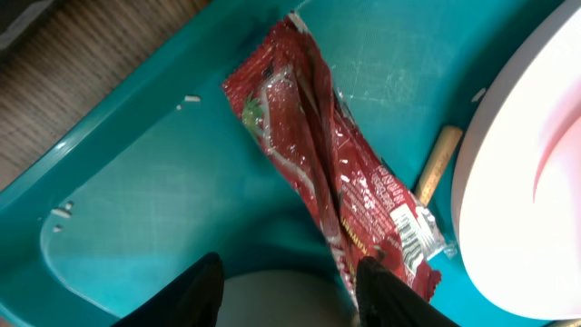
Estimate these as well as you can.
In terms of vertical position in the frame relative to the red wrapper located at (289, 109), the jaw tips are further down.
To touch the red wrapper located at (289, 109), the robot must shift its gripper 0.0 inches right, 1.8 inches up and 1.1 inches forward.
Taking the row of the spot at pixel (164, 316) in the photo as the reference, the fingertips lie above it.
